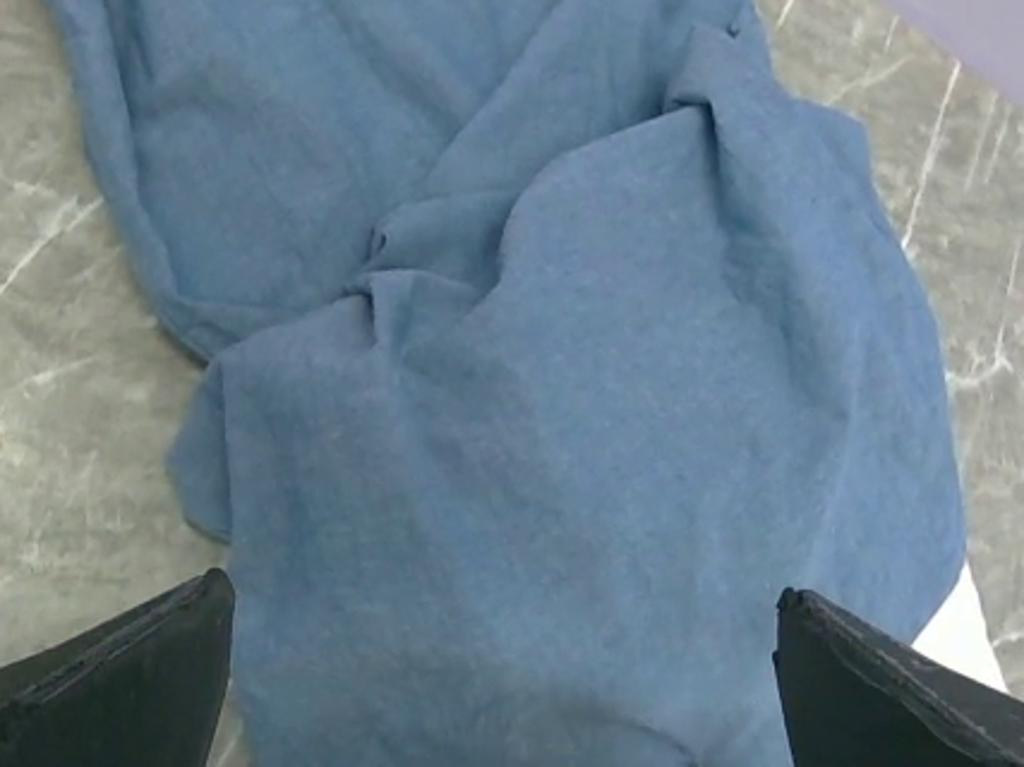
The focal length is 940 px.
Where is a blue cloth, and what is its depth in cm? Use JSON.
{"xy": [552, 305], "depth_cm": 34.3}
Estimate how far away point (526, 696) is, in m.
0.33
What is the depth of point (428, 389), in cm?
32.2
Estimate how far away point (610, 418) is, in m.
0.34
